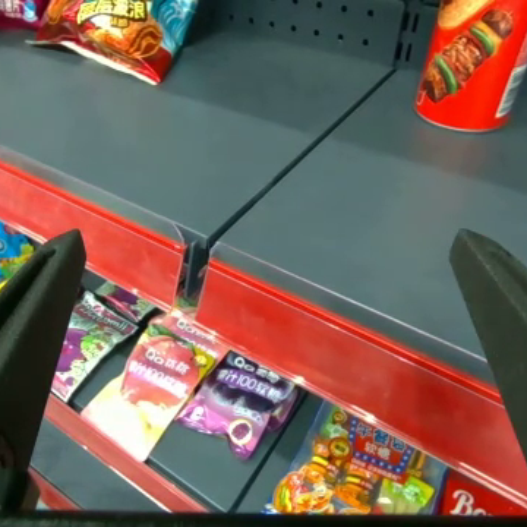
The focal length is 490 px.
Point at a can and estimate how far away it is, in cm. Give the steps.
Location: (485, 37)
Edges: (430, 46), (525, 70)
Apparent span = sqrt((525 - 430)**2 + (70 - 46)**2) = 98 px
Real span ~ 6.3 cm
Distance from the camera = focal length * real span / apparent span = 490 * 6.3 / 98 = 31.5 cm
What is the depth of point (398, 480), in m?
0.554
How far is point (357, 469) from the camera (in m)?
0.564
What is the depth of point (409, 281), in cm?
23.5
